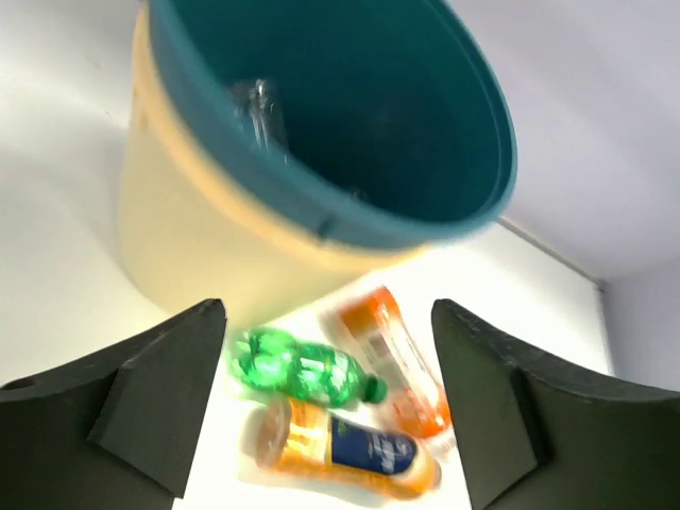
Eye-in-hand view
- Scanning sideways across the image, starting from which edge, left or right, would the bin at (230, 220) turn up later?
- right
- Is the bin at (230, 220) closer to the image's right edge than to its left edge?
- no
